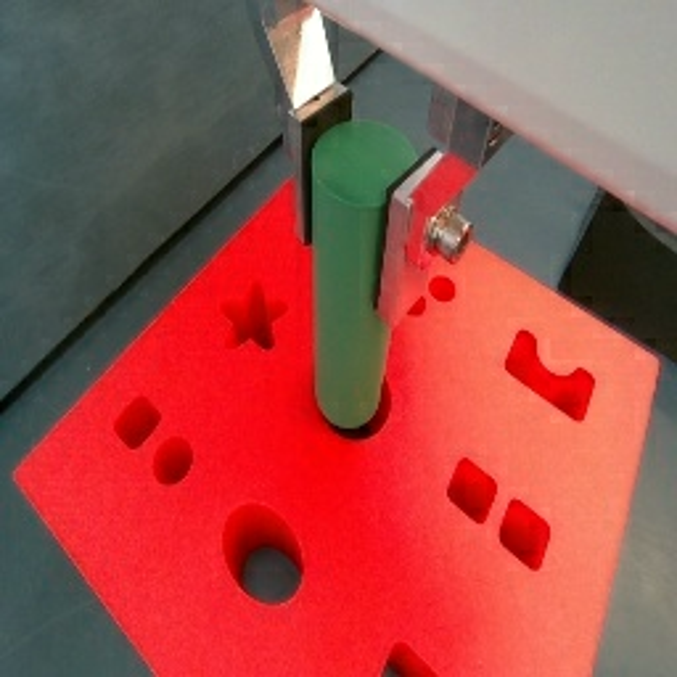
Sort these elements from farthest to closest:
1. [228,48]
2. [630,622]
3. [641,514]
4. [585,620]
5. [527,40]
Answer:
[228,48]
[641,514]
[630,622]
[585,620]
[527,40]

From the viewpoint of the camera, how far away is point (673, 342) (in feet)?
0.888

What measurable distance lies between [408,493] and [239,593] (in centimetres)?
7.7

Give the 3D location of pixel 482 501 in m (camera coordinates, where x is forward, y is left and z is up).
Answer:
(0.193, -0.071, -0.056)

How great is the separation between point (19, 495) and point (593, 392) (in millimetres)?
311

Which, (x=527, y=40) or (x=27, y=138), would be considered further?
(x=27, y=138)

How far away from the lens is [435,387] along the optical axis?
8.14 inches

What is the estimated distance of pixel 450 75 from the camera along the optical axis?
7.2 cm

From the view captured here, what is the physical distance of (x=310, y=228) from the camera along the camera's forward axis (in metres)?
0.145

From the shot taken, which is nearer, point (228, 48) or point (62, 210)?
point (62, 210)

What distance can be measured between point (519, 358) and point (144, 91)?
28.8cm

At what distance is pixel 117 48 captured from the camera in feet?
0.938

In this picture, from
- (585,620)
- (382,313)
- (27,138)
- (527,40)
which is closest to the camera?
(527,40)

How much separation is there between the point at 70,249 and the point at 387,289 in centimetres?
23.8

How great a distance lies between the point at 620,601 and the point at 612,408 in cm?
7.6

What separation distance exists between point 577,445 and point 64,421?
243mm

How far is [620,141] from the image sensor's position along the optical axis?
0.194ft

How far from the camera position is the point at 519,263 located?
0.316m

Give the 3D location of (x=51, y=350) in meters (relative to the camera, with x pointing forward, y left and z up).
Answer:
(0.264, 0.180, -0.004)

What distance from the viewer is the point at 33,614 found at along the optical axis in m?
0.203

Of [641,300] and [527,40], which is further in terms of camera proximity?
[641,300]

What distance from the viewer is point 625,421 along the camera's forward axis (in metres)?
0.200

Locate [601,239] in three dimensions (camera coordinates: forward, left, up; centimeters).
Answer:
(26.7, -17.6, 5.0)
